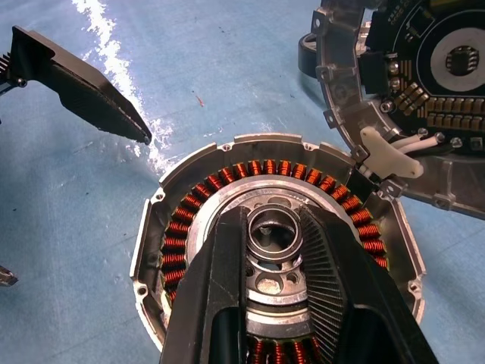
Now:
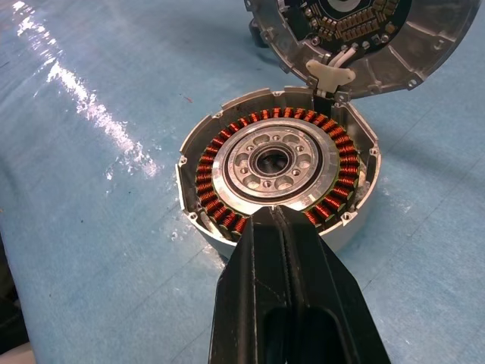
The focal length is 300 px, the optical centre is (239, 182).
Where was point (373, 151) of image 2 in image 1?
[413, 286]
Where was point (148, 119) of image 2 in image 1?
[145, 107]
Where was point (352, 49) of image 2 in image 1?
[434, 139]
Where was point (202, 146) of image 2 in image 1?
[192, 182]
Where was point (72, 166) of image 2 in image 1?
[34, 131]
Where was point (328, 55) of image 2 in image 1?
[396, 132]
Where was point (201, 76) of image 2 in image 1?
[224, 78]
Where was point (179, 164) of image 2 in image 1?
[151, 201]
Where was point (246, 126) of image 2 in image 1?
[256, 175]
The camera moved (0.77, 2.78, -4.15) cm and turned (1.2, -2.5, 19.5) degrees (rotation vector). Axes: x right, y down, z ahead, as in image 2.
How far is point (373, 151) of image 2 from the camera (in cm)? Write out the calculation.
Match in image 1: (413, 286)
Lens distortion: small
Without the rotation = (413, 286) rotated by (-1.2, 2.5, -19.5) degrees = (459, 227)
Parallax in x = 459 - 373 = 86 px
Pixels from centre = 459 - 239 = 220 px
Depth = (focal length × move right - pixels from centre × move ahead) / parallax = (300 × 0.77 - 220 × (-4.15)) / 86 = (231 - (-913)) / 86 = 1144 / 86 = 13.3 cm
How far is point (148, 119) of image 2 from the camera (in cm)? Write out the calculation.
Match in image 1: (145, 107)
Lens distortion: small
Without the rotation = (145, 107) rotated by (-1.2, 2.5, -19.5) degrees = (141, 147)
Parallax in y = 147 - 119 = 28 px
Pixels from centre = 147 - 182 = -35 px
Depth = (focal length × move down - pixels from centre × move ahead) / parallax = (300 × 2.78 - (-35) × (-4.15)) / 28 = (834 - 145.25) / 28 = 688.75 / 28 = 24.6 cm
